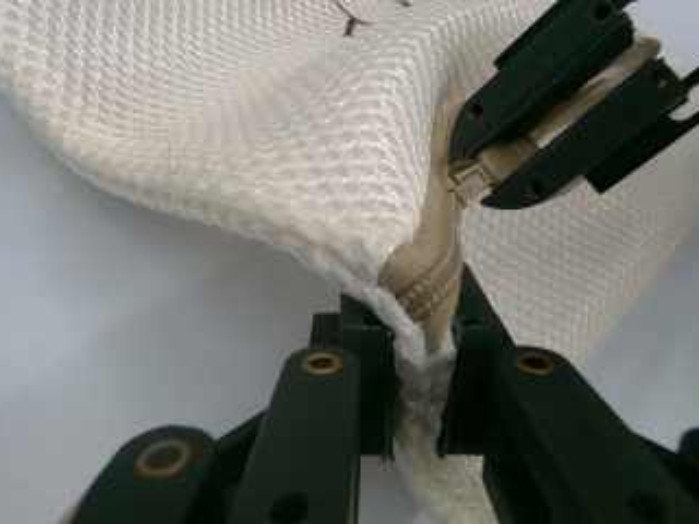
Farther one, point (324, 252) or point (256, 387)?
point (256, 387)
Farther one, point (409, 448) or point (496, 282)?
point (496, 282)
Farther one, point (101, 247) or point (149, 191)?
point (101, 247)
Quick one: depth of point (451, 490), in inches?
3.6 inches
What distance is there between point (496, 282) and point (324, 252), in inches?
3.9 inches
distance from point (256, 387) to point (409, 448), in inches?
1.9 inches
